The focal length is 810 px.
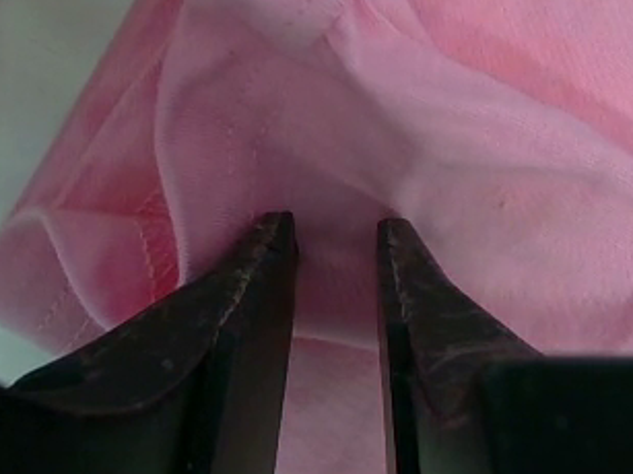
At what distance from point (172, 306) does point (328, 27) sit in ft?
0.216

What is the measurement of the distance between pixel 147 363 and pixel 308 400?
0.282 ft

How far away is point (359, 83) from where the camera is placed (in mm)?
146

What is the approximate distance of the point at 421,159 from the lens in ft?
0.486

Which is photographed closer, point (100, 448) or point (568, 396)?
point (568, 396)

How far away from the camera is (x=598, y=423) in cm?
3.4

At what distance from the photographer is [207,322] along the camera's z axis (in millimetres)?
97

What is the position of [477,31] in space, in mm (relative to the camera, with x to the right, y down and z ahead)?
(30, -38, 146)

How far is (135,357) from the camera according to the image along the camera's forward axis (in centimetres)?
8.6

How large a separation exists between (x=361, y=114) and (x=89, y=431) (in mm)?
103

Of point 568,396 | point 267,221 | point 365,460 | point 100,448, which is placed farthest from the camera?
point 365,460

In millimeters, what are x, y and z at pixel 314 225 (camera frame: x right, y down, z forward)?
(0, -2, 157)

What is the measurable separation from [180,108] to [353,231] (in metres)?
0.040

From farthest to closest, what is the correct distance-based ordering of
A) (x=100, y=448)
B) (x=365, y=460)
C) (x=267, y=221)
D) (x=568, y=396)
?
(x=365, y=460) → (x=267, y=221) → (x=100, y=448) → (x=568, y=396)

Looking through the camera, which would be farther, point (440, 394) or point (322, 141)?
point (322, 141)

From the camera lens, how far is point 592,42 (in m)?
0.146

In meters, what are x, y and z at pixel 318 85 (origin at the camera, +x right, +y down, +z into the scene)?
(0.000, -0.028, 0.148)

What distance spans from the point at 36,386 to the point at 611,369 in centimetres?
5.7

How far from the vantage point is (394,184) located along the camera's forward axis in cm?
15.0

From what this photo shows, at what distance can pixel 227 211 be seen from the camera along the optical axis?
157mm

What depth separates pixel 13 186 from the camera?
158 millimetres

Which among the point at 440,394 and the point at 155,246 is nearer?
the point at 440,394
